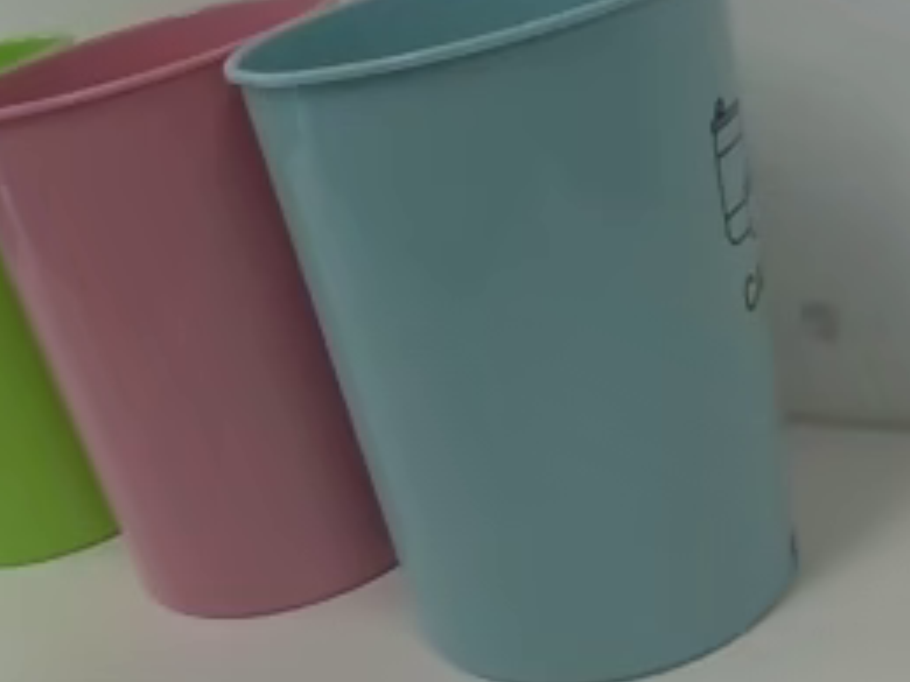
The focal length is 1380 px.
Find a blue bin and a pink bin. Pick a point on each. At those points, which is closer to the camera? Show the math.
Blue bin: at (533, 260), depth ~ 40.8 cm
Pink bin: at (134, 215), depth ~ 49.7 cm
Depths: 40.8 < 49.7
Closer: blue bin
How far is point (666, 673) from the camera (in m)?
0.479
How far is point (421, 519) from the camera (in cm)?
48.1
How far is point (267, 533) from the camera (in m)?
0.563
